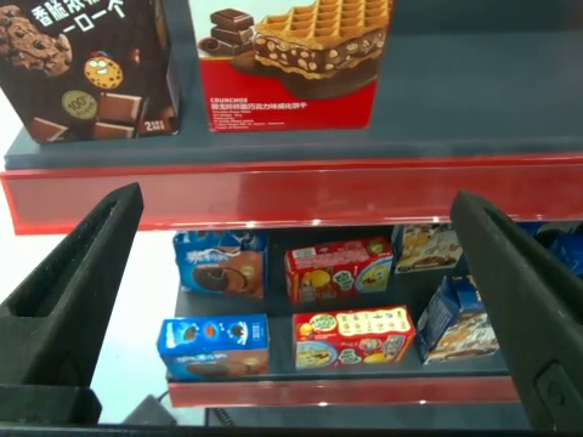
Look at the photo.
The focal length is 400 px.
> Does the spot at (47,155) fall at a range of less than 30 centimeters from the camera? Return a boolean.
True
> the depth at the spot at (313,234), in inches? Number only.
22.8
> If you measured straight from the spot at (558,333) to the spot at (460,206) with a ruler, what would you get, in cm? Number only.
5.0
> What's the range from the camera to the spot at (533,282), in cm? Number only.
9.2
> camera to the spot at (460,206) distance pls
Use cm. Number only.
12.5
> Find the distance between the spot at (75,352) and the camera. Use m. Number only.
0.080
